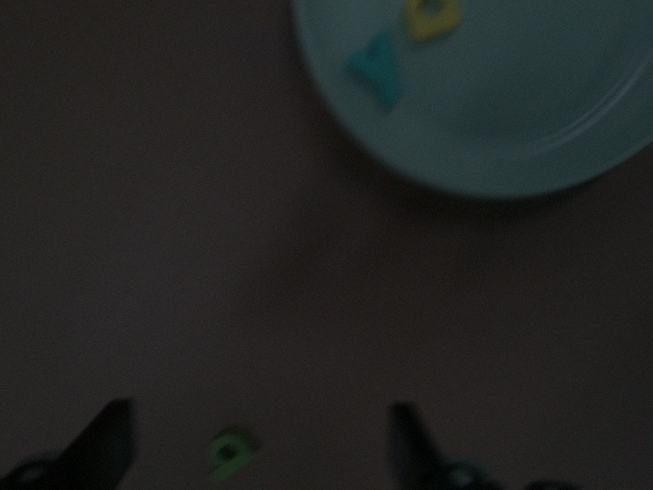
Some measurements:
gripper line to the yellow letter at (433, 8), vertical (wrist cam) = 17.3 cm up
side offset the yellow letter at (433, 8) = 7.9 cm right
